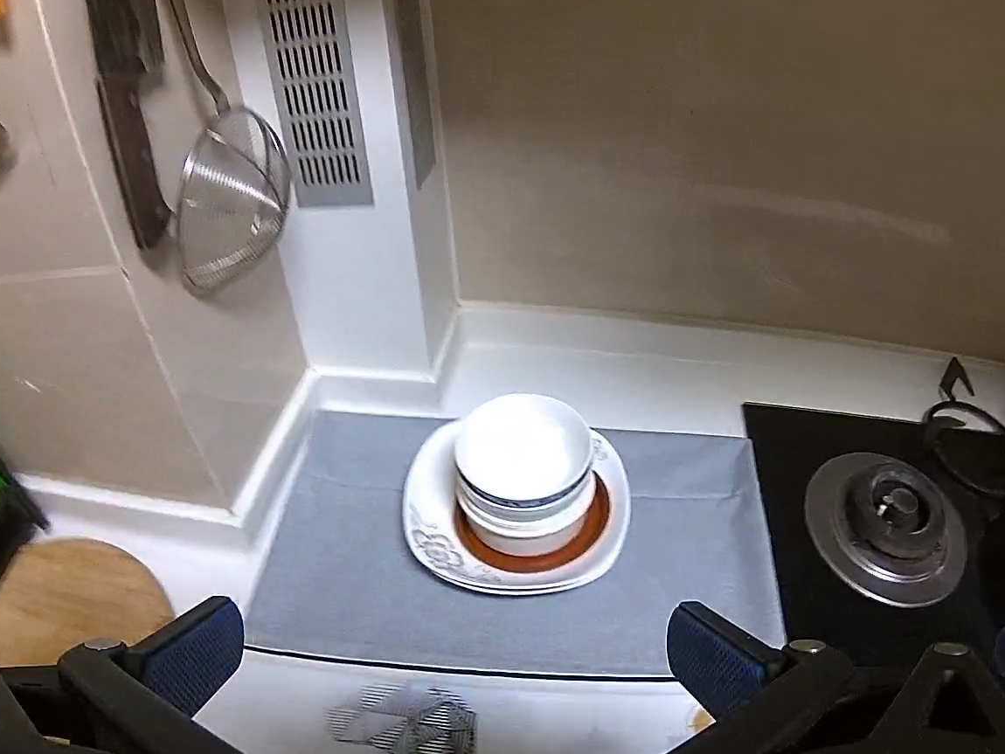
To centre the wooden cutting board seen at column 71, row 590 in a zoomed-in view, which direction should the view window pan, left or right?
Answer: Left
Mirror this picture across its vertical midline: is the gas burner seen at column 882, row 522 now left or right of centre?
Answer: Left
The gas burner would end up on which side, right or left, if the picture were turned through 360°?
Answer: Right
